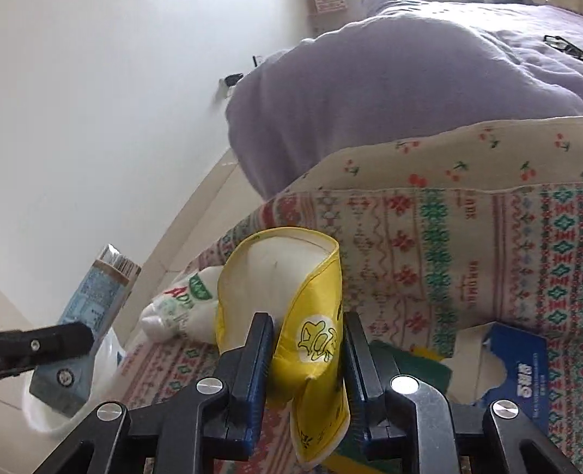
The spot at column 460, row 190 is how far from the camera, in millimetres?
191 millimetres
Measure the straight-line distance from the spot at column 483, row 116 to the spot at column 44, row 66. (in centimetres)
78.6 centimetres
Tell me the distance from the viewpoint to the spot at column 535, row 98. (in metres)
0.175 metres
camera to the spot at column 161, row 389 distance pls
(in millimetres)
269 millimetres
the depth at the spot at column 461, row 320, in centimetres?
23.5 centimetres
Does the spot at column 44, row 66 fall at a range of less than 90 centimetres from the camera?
Yes
